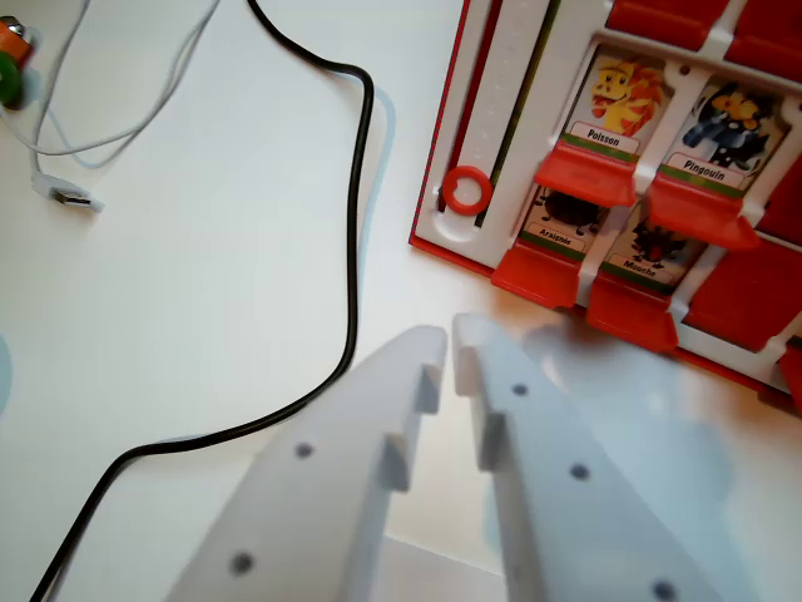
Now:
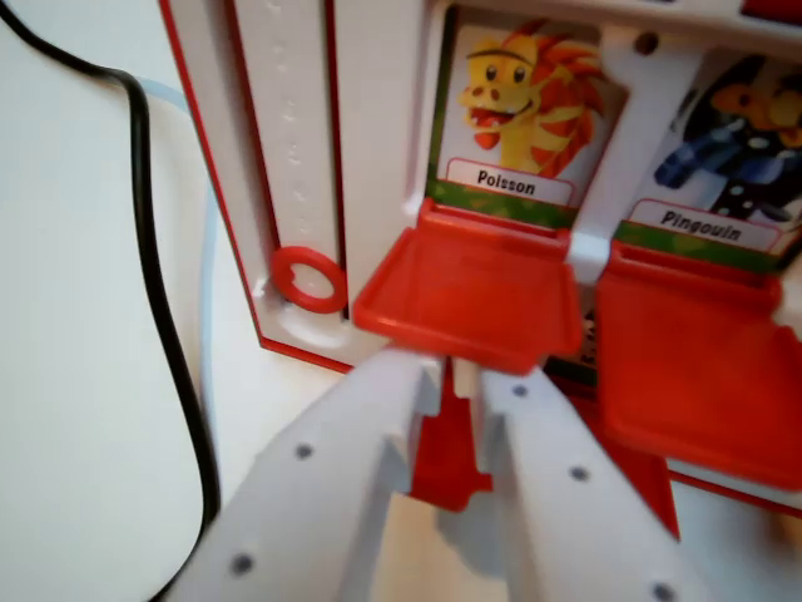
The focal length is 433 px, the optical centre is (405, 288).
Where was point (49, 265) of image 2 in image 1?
[263, 178]
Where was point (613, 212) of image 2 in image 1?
[658, 156]
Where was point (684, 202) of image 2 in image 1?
[696, 155]
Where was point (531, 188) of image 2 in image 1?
[617, 142]
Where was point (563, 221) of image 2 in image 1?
[632, 160]
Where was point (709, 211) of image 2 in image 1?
[709, 161]
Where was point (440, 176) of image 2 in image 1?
[567, 131]
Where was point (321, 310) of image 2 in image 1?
[466, 213]
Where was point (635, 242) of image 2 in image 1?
[669, 175]
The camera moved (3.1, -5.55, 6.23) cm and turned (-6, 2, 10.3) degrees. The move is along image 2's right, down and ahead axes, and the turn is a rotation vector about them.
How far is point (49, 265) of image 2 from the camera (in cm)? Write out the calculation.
Match in image 1: (263, 178)
Lens distortion: small
With the camera's turn undone = (263, 178) rotated by (6, -2, -10.3) degrees = (219, 157)
Disparity in x = 219 − 49 = 170 px
Pixels from centre = 219 − 405 = -186 px
Depth = (focal length × move right − pixels from centre × move ahead) ÷ disparity = (433 × 3.1 − (-186) × 6.23) ÷ 170 = (1342.3 − (-1158.78)) ÷ 170 = 2501.08 ÷ 170 = 14.7 cm
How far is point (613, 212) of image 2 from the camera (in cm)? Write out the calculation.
Match in image 1: (658, 156)
Lens distortion: small
With the camera's turn undone = (658, 156) rotated by (6, -2, -10.3) degrees = (616, 64)
Disparity in y = 64 − 212 = -148 px
Pixels from centre = 64 − 288 = -224 px
Depth = (focal length × move down − pixels from centre × move ahead) ÷ disparity = (433 × (-5.55) − (-224) × 6.23) ÷ (-148) = (-2403.15 − (-1395.52)) ÷ (-148) = -1007.63 ÷ (-148) = 6.8 cm
